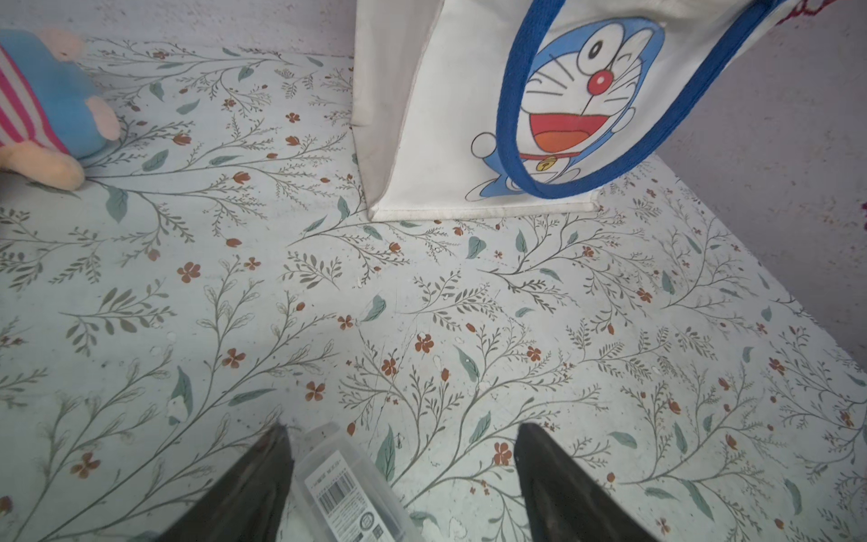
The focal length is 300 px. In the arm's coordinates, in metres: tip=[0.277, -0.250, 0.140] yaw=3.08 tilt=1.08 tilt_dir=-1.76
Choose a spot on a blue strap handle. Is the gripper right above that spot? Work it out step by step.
Blue strap handle: at (507, 132)
Going straight down, the gripper lands at: (369, 463)
Error right in the picture ≈ 0.074 m
Error up in the picture ≈ 0.192 m
Picture right, in the arm's axes = (cos(yaw), sin(yaw)) = (cos(3.08), sin(3.08)) = (-0.998, 0.062)
Picture up, in the arm's axes = (-sin(yaw), cos(yaw)) = (-0.062, -0.998)
Move = error right × picture right + error up × picture up = 0.074 × (-0.998, 0.062) + 0.192 × (-0.062, -0.998) = (-0.086, -0.187) m
Goal = tip + move = (0.277, -0.250) + (-0.086, -0.187) = (0.191, -0.437) m
Length of the move = √((-0.086)² + (-0.187)²) = 0.206 m
Lined up (within 0.02 m)? 0.206 ≥ 0.02, so no
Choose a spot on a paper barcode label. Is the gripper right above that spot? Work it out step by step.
Paper barcode label: at (353, 520)
Going straight down, the gripper lands at: (369, 463)
Error right in the picture ≈ -0.006 m
Error up in the picture ≈ -0.026 m
Picture right, in the arm's axes = (cos(yaw), sin(yaw)) = (cos(3.08), sin(3.08)) = (-0.998, 0.062)
Picture up, in the arm's axes = (-sin(yaw), cos(yaw)) = (-0.062, -0.998)
Move = error right × picture right + error up × picture up = -0.006 × (-0.998, 0.062) + (-0.026) × (-0.062, -0.998) = (0.008, 0.026) m
Goal = tip + move = (0.277, -0.250) + (0.008, 0.026) = (0.285, -0.224) m
Length of the move = √(0.008² + 0.026²) = 0.027 m
Lined up (within 0.02 m)? 0.027 ≥ 0.02, so no
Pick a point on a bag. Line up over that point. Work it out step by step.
Bag: at (516, 100)
Going straight down, the gripper lands at: (369, 463)
Error right in the picture ≈ 0.069 m
Error up in the picture ≈ 0.192 m
Picture right, in the arm's axes = (cos(yaw), sin(yaw)) = (cos(3.08), sin(3.08)) = (-0.998, 0.062)
Picture up, in the arm's axes = (-sin(yaw), cos(yaw)) = (-0.062, -0.998)
Move = error right × picture right + error up × picture up = 0.069 × (-0.998, 0.062) + 0.192 × (-0.062, -0.998) = (-0.081, -0.187) m
Goal = tip + move = (0.277, -0.250) + (-0.081, -0.187) = (0.196, -0.437) m
Length of the move = √((-0.081)² + (-0.187)²) = 0.204 m
Lined up already (within 0.02 m)? 0.204 ≥ 0.02, so no
